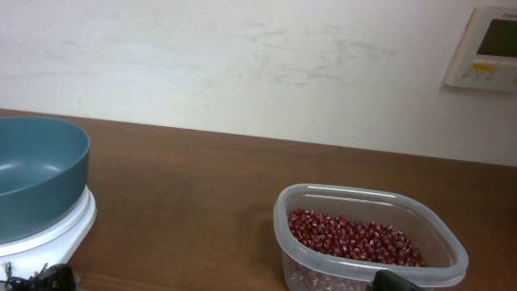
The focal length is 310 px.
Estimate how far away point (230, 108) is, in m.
0.604
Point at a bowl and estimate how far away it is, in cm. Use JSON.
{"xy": [6, 162], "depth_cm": 35.5}
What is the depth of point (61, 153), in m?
0.361
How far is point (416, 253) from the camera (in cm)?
30.0
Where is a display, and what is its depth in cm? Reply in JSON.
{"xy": [507, 41], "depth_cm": 49.2}
